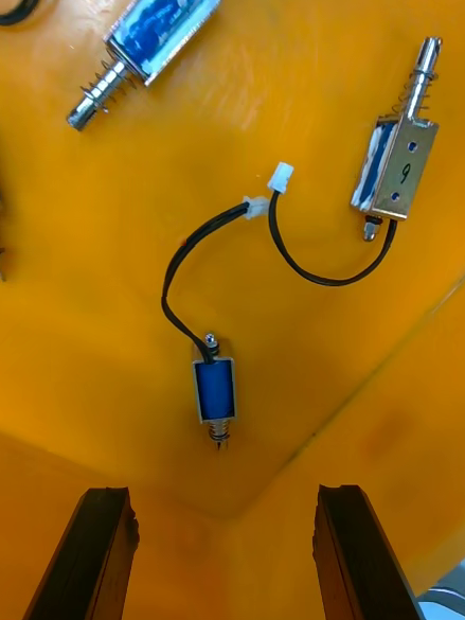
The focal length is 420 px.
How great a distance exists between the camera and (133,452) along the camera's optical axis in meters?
0.182

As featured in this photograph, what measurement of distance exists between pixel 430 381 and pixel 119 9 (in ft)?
0.528

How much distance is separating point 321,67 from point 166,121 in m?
0.050

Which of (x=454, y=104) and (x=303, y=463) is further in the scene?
(x=303, y=463)

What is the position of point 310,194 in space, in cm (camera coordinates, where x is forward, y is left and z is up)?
(14.3, -2.7, 4.0)

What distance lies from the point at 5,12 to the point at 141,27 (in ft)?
0.127

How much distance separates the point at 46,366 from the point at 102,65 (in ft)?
0.348

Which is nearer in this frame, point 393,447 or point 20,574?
point 20,574

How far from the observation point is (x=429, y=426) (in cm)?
15.1

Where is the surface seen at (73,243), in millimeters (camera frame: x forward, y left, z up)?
(139, 54, 23)

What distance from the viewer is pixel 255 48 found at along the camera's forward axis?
0.397 feet

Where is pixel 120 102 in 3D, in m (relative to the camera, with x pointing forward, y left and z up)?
(0.122, 0.034, 0.062)

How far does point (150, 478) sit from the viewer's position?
0.624 feet

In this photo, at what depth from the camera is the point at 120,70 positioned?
11.1 centimetres

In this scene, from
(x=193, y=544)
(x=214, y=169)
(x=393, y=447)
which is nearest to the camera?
(x=214, y=169)

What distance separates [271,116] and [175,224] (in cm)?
4.6

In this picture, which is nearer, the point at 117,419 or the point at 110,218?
the point at 110,218

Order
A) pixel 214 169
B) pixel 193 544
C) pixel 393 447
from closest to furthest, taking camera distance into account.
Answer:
pixel 214 169 < pixel 393 447 < pixel 193 544

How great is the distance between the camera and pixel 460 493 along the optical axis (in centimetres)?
13.1

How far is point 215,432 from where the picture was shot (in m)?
0.171

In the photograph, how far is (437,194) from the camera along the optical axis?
0.149m

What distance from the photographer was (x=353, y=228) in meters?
0.150

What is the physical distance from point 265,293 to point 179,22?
8.9cm
